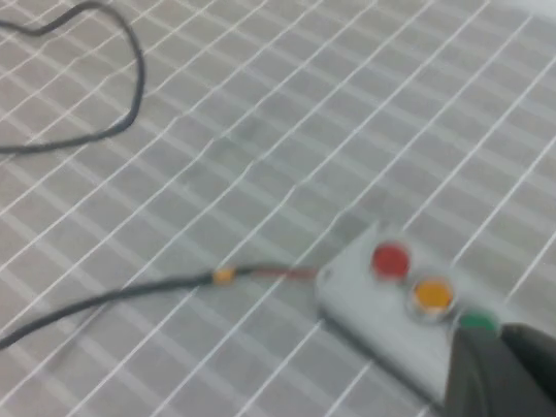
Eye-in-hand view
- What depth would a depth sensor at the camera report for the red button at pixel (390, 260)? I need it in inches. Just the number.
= 16.3
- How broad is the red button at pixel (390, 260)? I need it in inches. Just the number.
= 1.0
